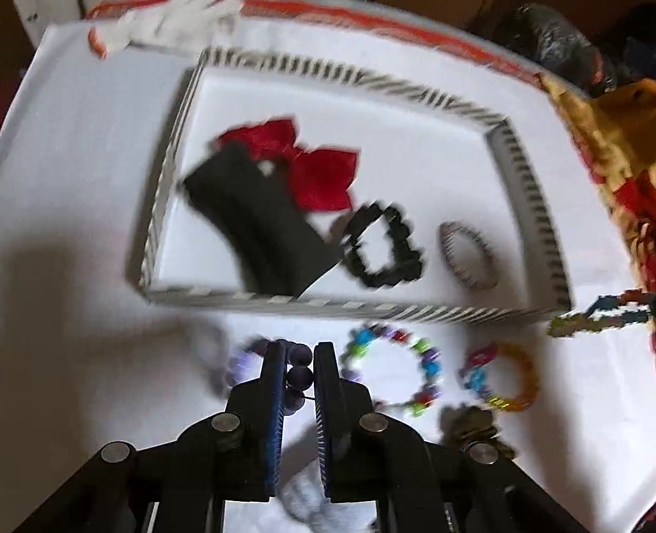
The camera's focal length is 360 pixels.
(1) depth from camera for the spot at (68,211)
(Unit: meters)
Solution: ~0.205 m
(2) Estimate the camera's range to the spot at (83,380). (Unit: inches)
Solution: ~6.6 in
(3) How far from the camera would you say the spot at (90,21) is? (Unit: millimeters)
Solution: ~286 mm
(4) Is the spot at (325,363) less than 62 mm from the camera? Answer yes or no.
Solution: no
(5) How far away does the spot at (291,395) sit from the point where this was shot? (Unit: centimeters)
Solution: ~12.2 cm
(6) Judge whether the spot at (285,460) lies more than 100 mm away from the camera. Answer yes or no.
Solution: yes
